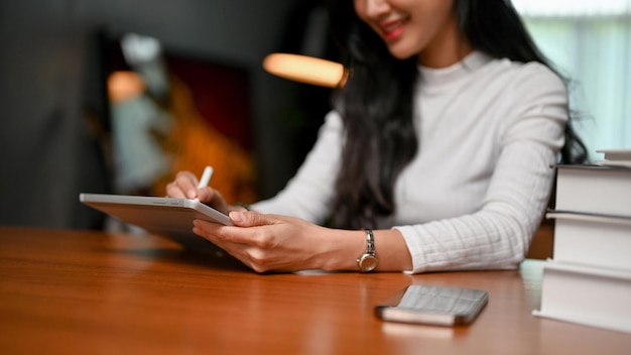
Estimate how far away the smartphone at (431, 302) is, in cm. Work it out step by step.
Opposite edges: (375, 306), (479, 313)
Real size across the view ≈ 11.1 cm
Size in pixels = sqrt((479 - 375)^2 + (313 - 306)^2) = 104 px
Focal length ≈ 730 px
Depth = focal length * real size / size in pixels = 730 * 11.1 / 104 = 77.9 cm
